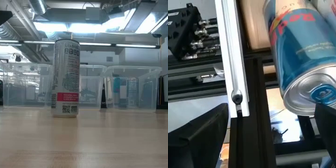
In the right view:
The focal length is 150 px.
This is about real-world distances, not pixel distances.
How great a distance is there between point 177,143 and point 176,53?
8.04 inches

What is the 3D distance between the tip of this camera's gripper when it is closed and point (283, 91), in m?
0.016

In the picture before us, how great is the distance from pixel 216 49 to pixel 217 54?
23mm

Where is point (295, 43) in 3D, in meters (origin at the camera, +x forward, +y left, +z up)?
(0.111, -0.032, 0.030)

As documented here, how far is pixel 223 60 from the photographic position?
0.493 ft

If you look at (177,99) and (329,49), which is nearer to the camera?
(329,49)

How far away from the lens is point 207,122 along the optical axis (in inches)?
2.92

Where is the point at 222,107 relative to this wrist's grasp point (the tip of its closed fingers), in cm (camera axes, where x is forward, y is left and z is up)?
(-1.2, 3.4, 0.4)

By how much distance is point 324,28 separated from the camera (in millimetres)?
113

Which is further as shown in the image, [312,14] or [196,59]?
[196,59]

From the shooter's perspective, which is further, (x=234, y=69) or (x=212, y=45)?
(x=212, y=45)

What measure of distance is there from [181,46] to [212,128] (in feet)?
0.675

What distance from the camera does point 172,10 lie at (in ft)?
1.056

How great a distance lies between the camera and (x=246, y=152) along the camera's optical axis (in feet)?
0.429

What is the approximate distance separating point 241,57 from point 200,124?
0.095m

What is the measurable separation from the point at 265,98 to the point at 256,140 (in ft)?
0.153

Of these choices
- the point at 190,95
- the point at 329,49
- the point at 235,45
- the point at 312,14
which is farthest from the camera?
the point at 190,95

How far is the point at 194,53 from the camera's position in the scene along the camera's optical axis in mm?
257

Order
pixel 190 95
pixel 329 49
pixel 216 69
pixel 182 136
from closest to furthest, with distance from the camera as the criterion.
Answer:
pixel 182 136
pixel 329 49
pixel 216 69
pixel 190 95

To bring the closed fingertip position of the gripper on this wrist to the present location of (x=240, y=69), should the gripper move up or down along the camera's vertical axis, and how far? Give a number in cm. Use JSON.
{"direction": "up", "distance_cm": 3.3}

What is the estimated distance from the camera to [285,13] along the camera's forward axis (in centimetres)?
13.4

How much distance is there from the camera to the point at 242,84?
151mm

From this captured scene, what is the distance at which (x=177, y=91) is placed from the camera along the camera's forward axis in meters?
0.261

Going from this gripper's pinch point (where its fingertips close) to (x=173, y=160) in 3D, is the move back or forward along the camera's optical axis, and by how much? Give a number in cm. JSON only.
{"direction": "back", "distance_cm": 6.0}

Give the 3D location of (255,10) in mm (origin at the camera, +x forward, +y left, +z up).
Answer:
(189, -5, 92)

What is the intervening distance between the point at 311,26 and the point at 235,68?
77mm

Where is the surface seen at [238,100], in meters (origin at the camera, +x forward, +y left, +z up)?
(0.151, 0.013, -0.016)
